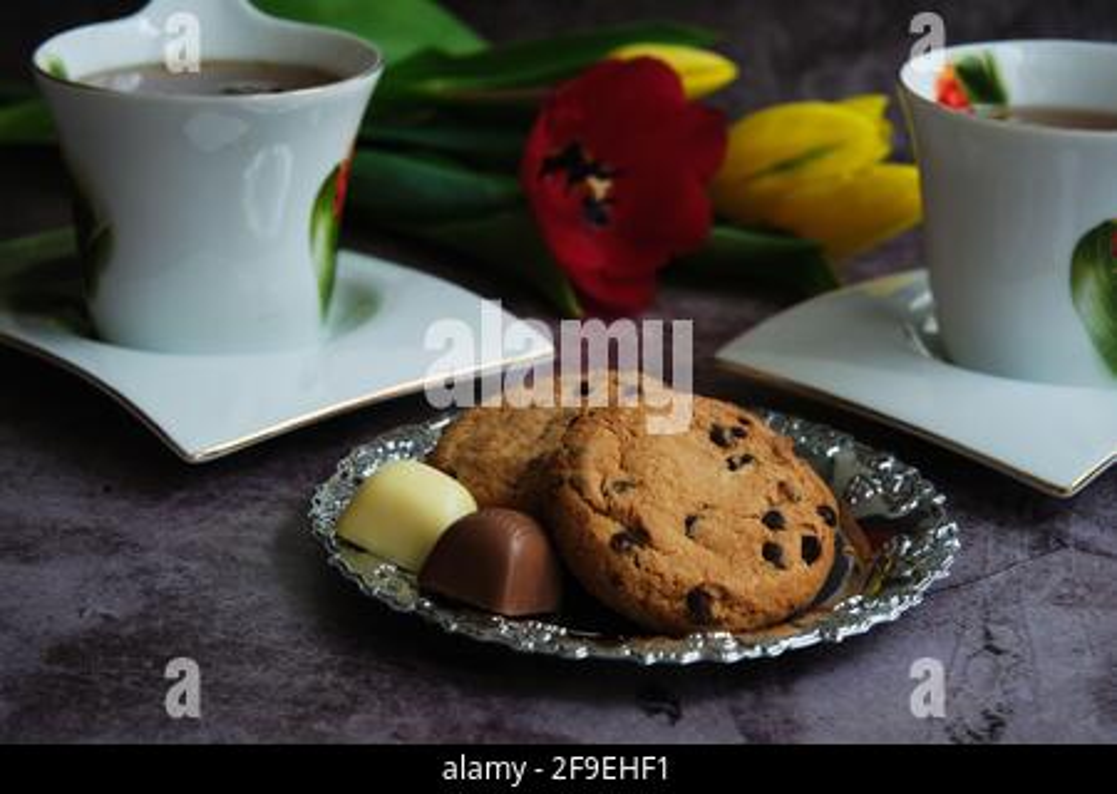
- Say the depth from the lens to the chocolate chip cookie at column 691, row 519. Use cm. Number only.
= 65.5
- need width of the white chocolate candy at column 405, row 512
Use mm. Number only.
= 31
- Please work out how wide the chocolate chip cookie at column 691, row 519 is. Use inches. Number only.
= 2.6
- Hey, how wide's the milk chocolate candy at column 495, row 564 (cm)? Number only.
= 3.0
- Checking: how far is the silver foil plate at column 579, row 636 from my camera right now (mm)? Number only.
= 642
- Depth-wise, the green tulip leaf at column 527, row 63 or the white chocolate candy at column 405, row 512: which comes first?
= white chocolate candy
